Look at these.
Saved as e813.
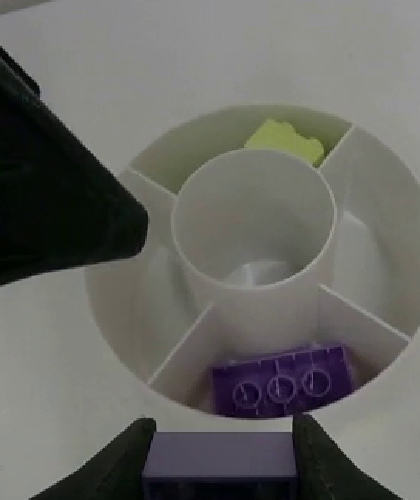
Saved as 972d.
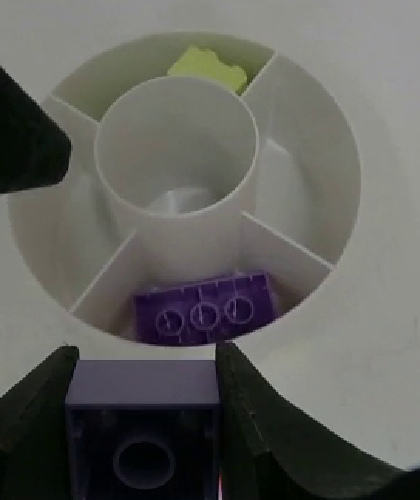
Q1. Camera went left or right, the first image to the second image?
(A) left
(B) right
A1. B

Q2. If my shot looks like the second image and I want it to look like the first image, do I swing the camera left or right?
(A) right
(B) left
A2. B

